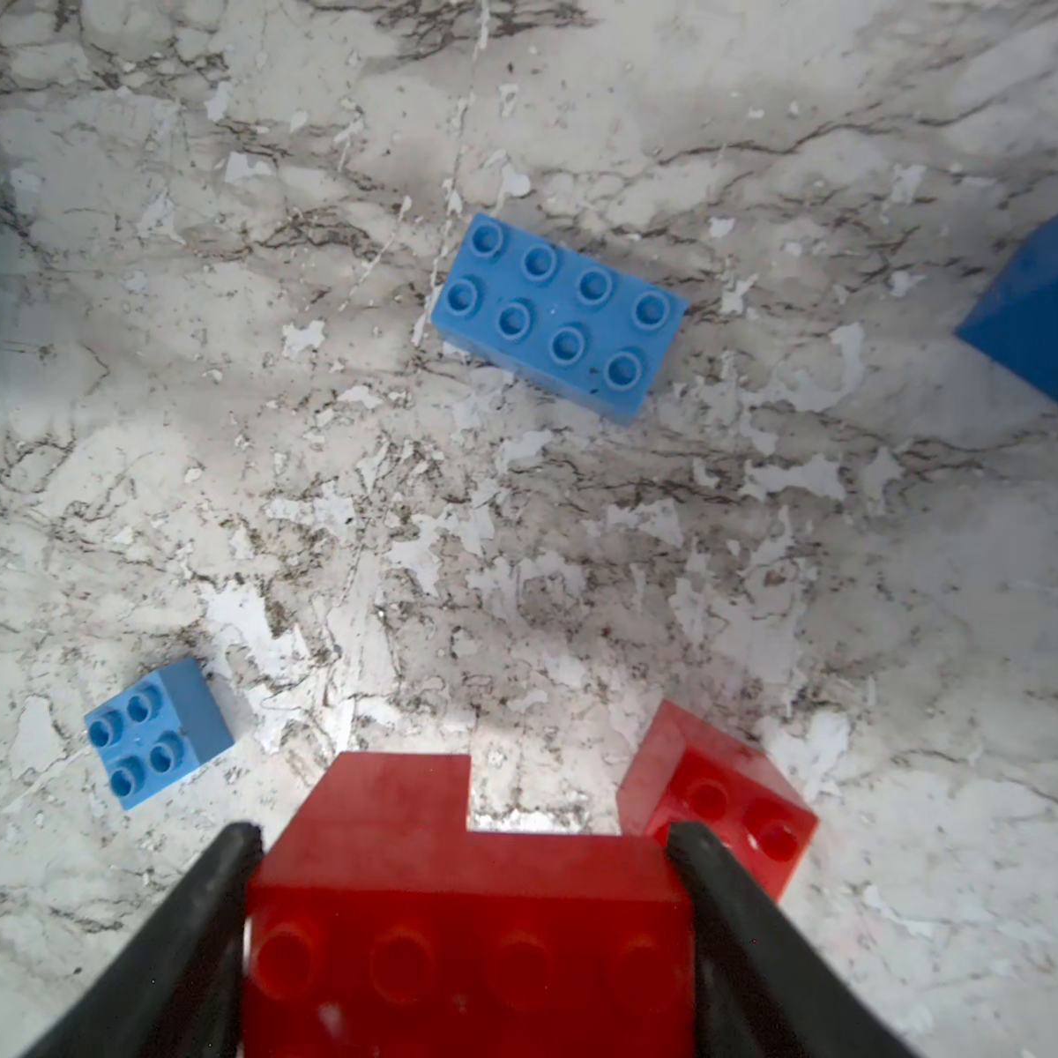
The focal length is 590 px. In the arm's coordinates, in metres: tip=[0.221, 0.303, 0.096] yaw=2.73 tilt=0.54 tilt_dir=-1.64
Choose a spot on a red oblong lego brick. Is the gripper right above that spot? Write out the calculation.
Red oblong lego brick: pixel (460, 916)
Where the gripper would land: (453, 865)
Gap right in the picture ≈ 0.006 m
Gap up in the picture ≈ 0.008 m (measured in the arm's xy plane; from this camera angle, the point appears below the landing spot)
Picture right, in the arm's axes = (cos(yaw), sin(yaw)) = (cos(2.73), sin(2.73)) = (-0.916, 0.400)
Picture up, in the arm's axes = (-sin(yaw), cos(yaw)) = (-0.400, -0.916)
Move = gap right × picture right + gap up × picture up = 0.006 × (-0.916, 0.400) + 0.008 × (-0.400, -0.916) = (-0.009, -0.005) m
Target = tip + move = (0.221, 0.303) + (-0.009, -0.005) = (0.212, 0.298) m
Distance to move = √((-0.009)² + (-0.005)²) = 0.010 m
Lined up (within 0.02 m)? 0.010 < 0.02, so yes
